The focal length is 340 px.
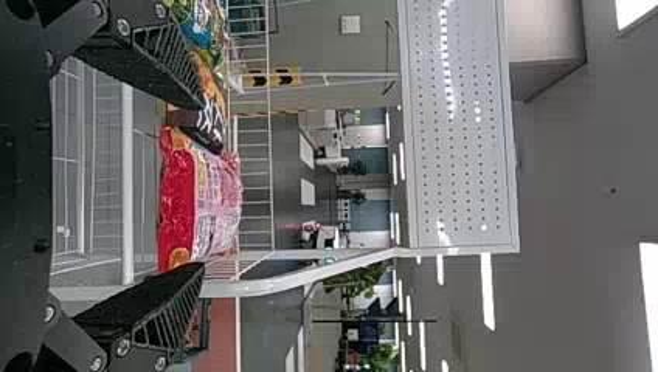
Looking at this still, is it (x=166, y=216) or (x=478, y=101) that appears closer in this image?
(x=166, y=216)

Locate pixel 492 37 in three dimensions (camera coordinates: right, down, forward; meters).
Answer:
(0.283, -0.262, 0.597)

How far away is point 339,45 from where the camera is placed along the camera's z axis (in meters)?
2.342

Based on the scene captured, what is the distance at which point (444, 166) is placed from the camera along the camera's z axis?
603 millimetres

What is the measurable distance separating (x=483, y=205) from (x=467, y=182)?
0.163 ft

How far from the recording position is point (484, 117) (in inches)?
23.62

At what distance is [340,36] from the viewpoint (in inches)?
91.92

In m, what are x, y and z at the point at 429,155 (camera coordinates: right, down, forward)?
(0.170, -0.051, 0.602)

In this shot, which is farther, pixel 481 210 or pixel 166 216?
pixel 481 210

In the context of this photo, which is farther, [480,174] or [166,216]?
[480,174]

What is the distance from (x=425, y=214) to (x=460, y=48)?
11.93 inches

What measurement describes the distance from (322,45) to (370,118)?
18.789 feet

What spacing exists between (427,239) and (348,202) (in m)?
8.489

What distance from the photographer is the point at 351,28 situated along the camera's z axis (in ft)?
7.578

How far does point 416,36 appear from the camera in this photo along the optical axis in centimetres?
60.3

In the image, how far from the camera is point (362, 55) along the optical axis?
2.337m

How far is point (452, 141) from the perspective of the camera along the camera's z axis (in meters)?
0.603

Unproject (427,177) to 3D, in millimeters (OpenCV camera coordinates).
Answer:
(167, -13, 601)

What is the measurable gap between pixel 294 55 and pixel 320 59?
0.631 ft

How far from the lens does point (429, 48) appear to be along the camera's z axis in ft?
1.970

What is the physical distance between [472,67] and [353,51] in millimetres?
1885
